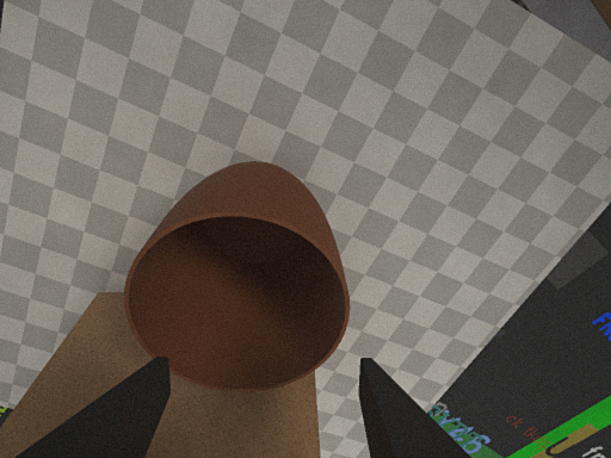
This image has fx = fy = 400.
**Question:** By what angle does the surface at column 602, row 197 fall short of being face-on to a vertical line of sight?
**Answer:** 0 degrees

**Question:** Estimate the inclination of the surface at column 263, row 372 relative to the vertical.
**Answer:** 0 degrees

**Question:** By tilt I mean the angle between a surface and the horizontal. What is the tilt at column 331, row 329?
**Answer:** 89 degrees

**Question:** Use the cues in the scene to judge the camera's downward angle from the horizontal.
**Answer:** 63 degrees

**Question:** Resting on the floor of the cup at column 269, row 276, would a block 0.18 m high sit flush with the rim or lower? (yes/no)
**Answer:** No

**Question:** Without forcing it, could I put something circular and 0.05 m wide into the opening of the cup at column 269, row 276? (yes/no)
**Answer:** Yes

